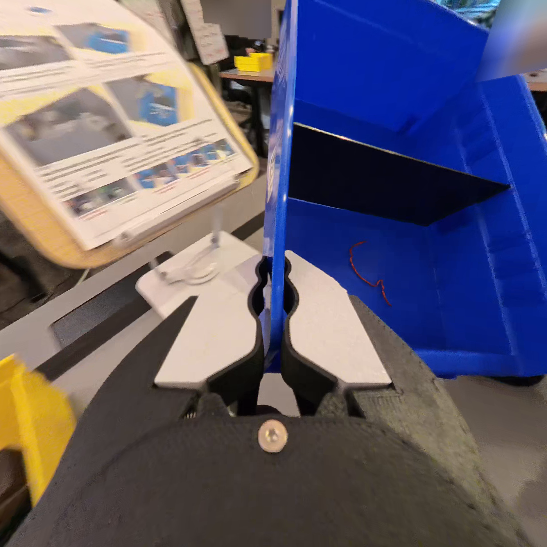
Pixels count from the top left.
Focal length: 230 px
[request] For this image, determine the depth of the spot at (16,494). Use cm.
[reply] 25.9cm
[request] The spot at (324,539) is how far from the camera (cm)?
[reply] 3.7cm
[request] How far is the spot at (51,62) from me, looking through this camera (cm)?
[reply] 30.8cm
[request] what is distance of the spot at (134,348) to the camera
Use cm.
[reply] 7.2cm
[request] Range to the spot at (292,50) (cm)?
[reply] 13.1cm
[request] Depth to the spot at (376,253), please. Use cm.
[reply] 22.7cm
